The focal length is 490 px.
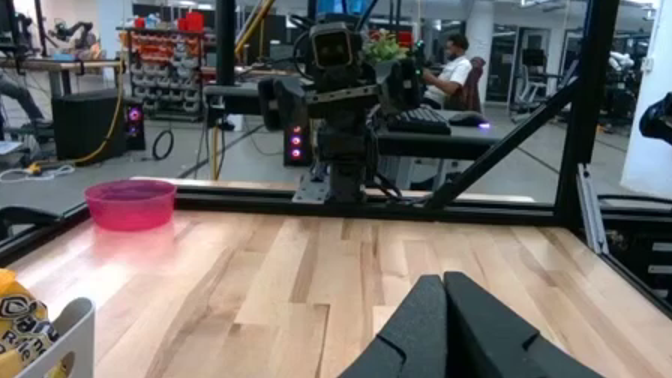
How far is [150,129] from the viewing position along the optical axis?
533.3cm

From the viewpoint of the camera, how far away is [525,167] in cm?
360.8

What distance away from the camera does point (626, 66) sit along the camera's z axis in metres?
4.45

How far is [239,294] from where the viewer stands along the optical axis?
1.705 ft

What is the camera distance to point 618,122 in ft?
15.21

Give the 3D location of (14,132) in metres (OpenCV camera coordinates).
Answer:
(-2.622, -0.455, 4.327)

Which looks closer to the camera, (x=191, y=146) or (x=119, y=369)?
(x=119, y=369)

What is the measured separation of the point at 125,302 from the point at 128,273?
0.07 metres

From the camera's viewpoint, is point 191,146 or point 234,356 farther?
point 191,146

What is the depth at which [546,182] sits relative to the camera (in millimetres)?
3233

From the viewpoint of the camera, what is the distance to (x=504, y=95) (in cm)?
464.2

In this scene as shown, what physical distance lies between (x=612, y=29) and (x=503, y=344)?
0.76m

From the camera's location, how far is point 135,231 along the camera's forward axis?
27.21 inches

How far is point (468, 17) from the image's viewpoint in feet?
14.93

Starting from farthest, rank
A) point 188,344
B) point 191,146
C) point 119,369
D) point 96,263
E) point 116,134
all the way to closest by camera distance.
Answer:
point 191,146
point 116,134
point 96,263
point 188,344
point 119,369

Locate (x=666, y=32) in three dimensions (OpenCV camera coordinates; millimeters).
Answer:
(2335, -1115, 3203)

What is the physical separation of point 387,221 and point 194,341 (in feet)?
1.28

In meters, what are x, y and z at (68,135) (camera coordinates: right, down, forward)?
(-2.154, -0.426, 4.229)

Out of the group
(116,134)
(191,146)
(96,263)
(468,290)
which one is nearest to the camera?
(468,290)

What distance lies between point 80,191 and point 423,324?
13.192ft

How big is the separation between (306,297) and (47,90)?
496.9 centimetres

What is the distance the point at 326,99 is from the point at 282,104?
52 millimetres

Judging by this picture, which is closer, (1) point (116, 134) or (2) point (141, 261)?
(2) point (141, 261)
